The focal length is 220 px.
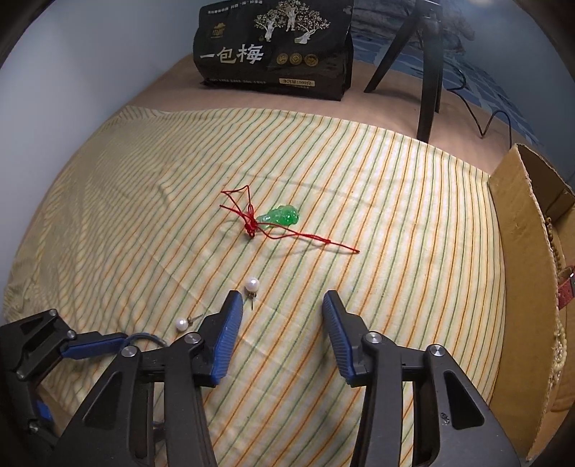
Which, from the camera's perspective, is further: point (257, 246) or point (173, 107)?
point (173, 107)

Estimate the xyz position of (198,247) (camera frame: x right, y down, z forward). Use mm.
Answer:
(-61, 6, 150)

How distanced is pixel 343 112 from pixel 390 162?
0.322 feet

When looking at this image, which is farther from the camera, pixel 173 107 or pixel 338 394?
pixel 173 107

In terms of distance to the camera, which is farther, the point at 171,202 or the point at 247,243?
the point at 171,202

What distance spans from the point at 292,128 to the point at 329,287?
160 millimetres

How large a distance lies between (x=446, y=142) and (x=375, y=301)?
222 mm

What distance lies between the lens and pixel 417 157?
0.175 m

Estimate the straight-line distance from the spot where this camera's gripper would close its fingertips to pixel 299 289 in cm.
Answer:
1.1

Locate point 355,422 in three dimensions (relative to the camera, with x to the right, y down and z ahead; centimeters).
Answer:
(4.1, 10.5, 8.9)

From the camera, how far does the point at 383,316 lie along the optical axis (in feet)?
0.384

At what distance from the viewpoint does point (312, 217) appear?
0.502 feet

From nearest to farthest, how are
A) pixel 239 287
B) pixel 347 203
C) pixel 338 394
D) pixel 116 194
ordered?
pixel 338 394 < pixel 239 287 < pixel 347 203 < pixel 116 194

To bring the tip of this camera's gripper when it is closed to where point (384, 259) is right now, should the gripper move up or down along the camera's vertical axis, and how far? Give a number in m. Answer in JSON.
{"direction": "up", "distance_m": 0.023}

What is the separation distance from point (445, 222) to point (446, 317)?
7.5cm

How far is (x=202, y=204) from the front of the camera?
0.553 feet

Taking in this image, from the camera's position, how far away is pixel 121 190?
0.621ft

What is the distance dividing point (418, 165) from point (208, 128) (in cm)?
22.5

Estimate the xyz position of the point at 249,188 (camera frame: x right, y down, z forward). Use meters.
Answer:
(-0.027, -0.040, 0.171)

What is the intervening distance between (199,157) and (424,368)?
0.760ft

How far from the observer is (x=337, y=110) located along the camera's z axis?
22.4 centimetres

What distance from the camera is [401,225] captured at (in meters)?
0.144

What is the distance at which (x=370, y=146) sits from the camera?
18.4 centimetres

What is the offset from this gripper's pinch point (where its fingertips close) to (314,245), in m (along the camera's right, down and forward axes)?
(0.019, -0.032, 0.013)

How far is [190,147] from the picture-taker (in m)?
0.207

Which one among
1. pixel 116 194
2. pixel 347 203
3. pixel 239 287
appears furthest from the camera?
pixel 116 194

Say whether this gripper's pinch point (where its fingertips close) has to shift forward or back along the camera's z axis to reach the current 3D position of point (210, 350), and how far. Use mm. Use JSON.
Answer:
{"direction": "back", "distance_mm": 59}
